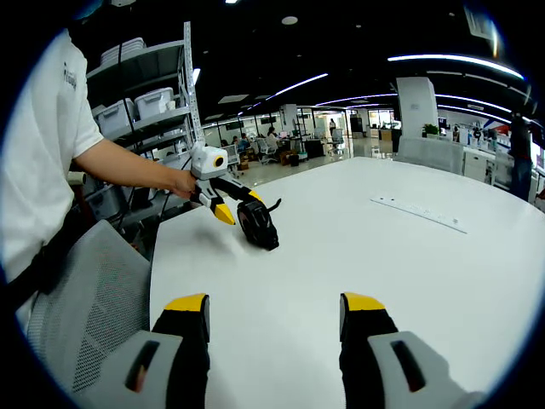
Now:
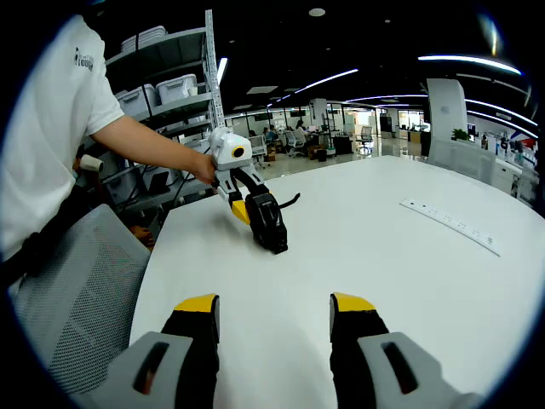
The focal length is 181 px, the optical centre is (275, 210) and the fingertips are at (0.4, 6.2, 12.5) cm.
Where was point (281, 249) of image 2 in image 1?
[274, 245]
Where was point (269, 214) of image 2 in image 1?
[261, 217]
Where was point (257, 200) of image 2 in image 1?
[250, 207]
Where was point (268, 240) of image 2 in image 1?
[262, 239]
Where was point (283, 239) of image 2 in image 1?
[274, 237]
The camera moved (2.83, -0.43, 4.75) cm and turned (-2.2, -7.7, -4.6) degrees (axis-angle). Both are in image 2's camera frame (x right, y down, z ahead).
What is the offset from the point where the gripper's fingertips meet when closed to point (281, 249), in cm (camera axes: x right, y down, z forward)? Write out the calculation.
Match in image 1: (274, 245)
Lens distortion: small
Corrected for the turn = (274, 245) rotated by (2.2, 7.7, 4.6) degrees = (296, 239)
Parallax in x = 296 - 281 = 15 px
Pixels from centre = 296 - 275 = 21 px
Depth = (focal length * move right - pixels from centre * move ahead) / parallax = (181 * 2.83 - 21 * 4.75) / 15 = (512.23 - 99.75) / 15 = 412.48 / 15 = 27.5 cm
Right of the camera ≈ 0.9 cm
Down from the camera ≈ 6.1 cm
Offset = (right, down, depth) - fingertips = (0.9, 6.1, 27.5) - (0.4, 6.2, 12.5) = (0.5, -0.1, 15.0) cm
Between the fingers? no
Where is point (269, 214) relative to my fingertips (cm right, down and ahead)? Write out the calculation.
Match in image 1: (261, 217)
Lens distortion: small
Corrected for the turn = (261, 217) rotated by (2.2, 7.7, 4.6) degrees = (285, 210)
Parallax in x = 285 - 269 = 16 px
Pixels from centre = 285 - 275 = 10 px
Depth = (focal length * move right - pixels from centre * move ahead) / parallax = (181 * 2.83 - 10 * 4.75) / 16 = (512.23 - 47.5) / 16 = 464.73 / 16 = 29.0 cm
Right of the camera = (x - centre x) * depth / focal length = (269 - 275) * 29.0 / 181 = -1.0 cm
Down from the camera = (y - centre y) * depth / focal length = (214 - 210) * 29.0 / 181 = 0.6 cm
Offset = (right, down, depth) - fingertips = (-1.0, 0.6, 29.0) - (0.4, 6.2, 12.5) = (-1.4, -5.6, 16.5) cm
Between the fingers? no
